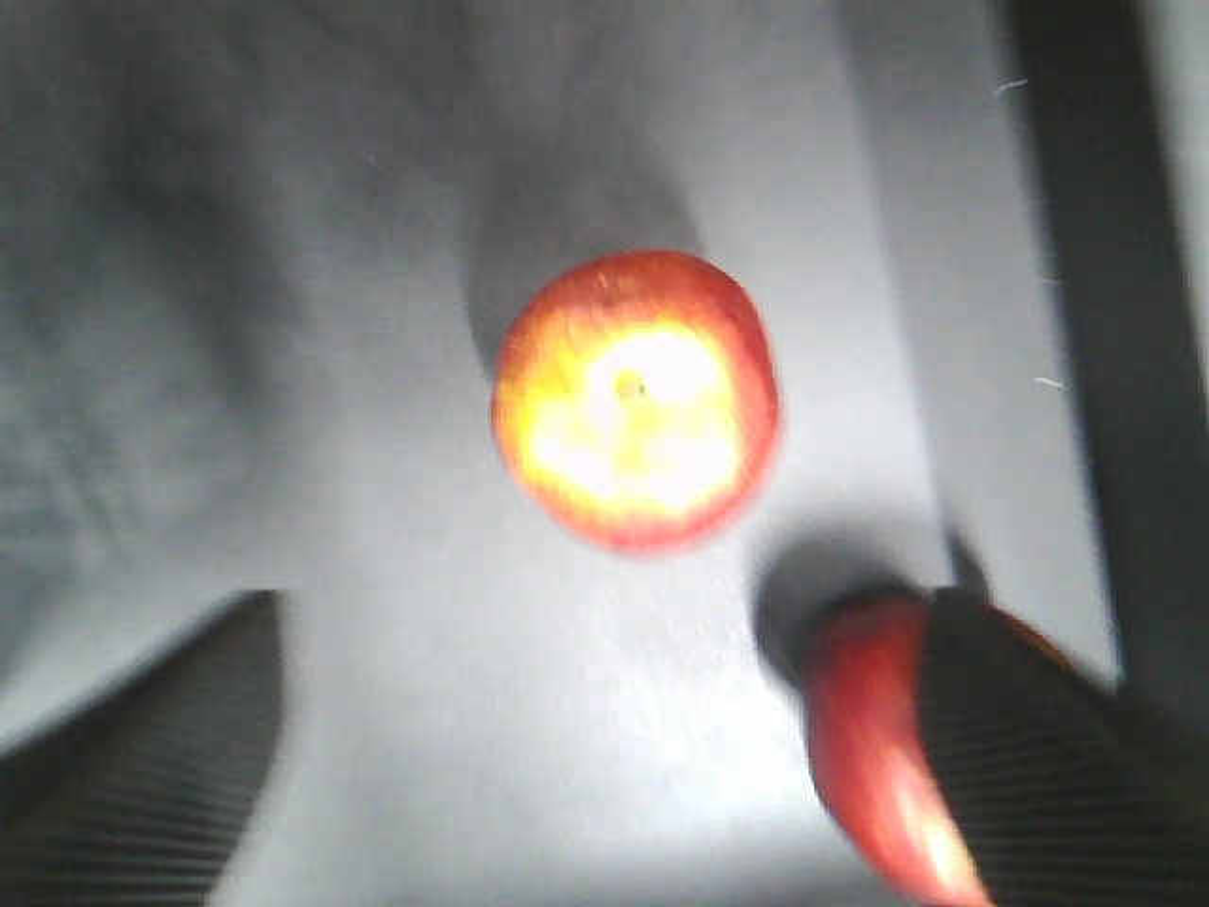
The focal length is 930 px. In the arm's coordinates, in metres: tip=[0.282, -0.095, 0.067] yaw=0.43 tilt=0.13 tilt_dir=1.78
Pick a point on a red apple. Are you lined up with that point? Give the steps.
Red apple: pixel (635, 399)
Where the gripper would land: (602, 474)
Error right in the picture ≈ 0.007 m
Error up in the picture ≈ 0.017 m
Picture right, in the arm's axes = (cos(yaw), sin(yaw)) = (cos(0.43), sin(0.43)) = (0.909, 0.417)
Picture up, in the arm's axes = (-sin(yaw), cos(yaw)) = (-0.417, 0.909)
Move = error right * picture right + error up * picture up = 0.007 * (0.909, 0.417) + 0.017 * (-0.417, 0.909) = (-0.001, 0.018) m
Goal = tip + move = (0.282, -0.095) + (-0.001, 0.018) = (0.281, -0.077) m
Distance to move = sqrt((-0.001)^2 + 0.018^2) = 0.018 m
Lined up (within 0.02 m)? 0.018 < 0.02, so yes
